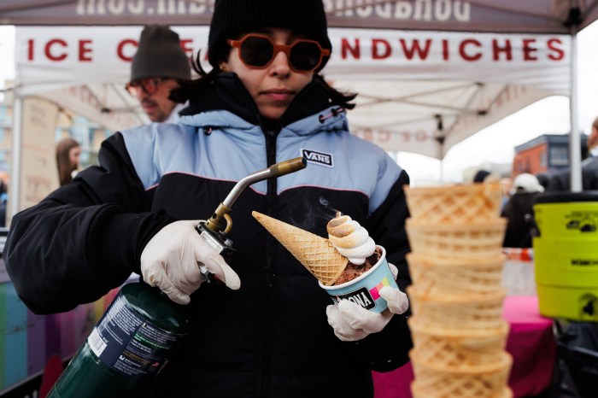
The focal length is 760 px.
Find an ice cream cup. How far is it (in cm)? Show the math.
Position in the image: (366, 286)
Opposite edges: (332, 301), (391, 274)
Size in the image = √((391 - 332)² + (301 - 274)²) = 65 px
Physical size ≈ 7.7 cm
Depth = focal length · physical size / size in the image = 760 · 7.7 / 65 = 90.0 cm
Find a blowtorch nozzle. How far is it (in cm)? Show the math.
Position in the image: (225, 207)
Opposite edges: (199, 271), (297, 157)
Size in the image = √((297 - 199)² + (271 - 157)²) = 150 px
Physical size ≈ 18.7 cm
Depth = focal length · physical size / size in the image = 760 · 18.7 / 150 = 94.7 cm
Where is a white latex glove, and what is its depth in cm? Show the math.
Position in the image: (182, 261)
Opposite edges: (143, 250), (240, 281)
Size in the image = √((240 - 143)² + (281 - 250)²) = 102 px
Physical size ≈ 12.4 cm
Depth = focal length · physical size / size in the image = 760 · 12.4 / 102 = 92.4 cm
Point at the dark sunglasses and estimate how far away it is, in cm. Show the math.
Position in the image: (269, 49)
Opposite edges: (228, 43), (328, 55)
Size in the image = √((328 - 228)² + (55 - 43)²) = 101 px
Physical size ≈ 15.3 cm
Depth = focal length · physical size / size in the image = 760 · 15.3 / 101 = 115.1 cm
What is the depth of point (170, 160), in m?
1.102
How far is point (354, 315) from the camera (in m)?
0.924
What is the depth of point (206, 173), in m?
1.104
